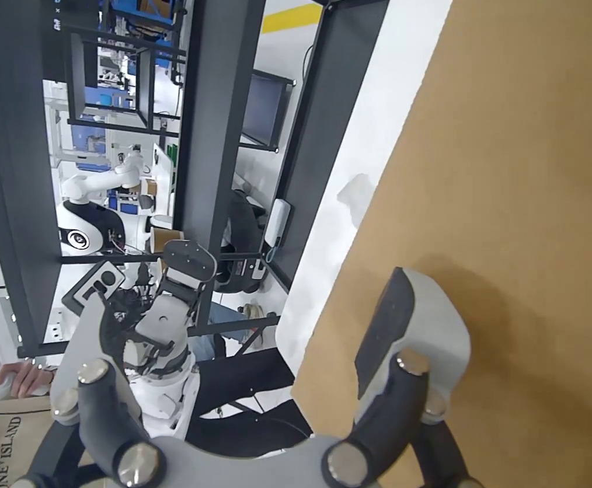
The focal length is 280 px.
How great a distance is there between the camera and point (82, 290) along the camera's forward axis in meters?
0.29

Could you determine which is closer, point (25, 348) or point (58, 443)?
point (58, 443)

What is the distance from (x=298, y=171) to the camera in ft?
2.92

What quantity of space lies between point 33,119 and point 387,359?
2.314ft

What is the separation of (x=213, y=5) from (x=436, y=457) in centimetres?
70.4

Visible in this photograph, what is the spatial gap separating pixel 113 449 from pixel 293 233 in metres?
0.85

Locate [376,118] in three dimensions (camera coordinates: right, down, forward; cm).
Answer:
(9.4, -14.6, 35.6)

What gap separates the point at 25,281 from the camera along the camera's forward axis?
1.329 ft

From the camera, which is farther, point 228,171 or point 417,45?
point 228,171

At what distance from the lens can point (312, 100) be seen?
83.7cm

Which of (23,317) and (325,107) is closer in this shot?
(23,317)

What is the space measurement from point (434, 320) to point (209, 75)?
0.61 metres

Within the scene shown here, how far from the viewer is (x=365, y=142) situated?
369 mm

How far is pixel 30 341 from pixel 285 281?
0.65 meters

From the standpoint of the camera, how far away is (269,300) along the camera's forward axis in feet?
5.41

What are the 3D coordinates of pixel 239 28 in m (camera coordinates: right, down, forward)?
(-0.082, -0.311, 0.409)

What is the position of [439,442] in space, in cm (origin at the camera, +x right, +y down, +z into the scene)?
(3.6, 5.0, 7.1)

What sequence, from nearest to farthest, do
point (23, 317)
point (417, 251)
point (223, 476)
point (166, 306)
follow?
1. point (223, 476)
2. point (417, 251)
3. point (166, 306)
4. point (23, 317)

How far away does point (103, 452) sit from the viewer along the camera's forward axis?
5.6 cm

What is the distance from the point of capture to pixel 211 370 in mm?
896

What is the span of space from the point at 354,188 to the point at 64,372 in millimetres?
360

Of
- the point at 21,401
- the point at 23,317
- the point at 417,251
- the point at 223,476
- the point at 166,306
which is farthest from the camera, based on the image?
the point at 21,401

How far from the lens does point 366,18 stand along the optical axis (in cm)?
67.0
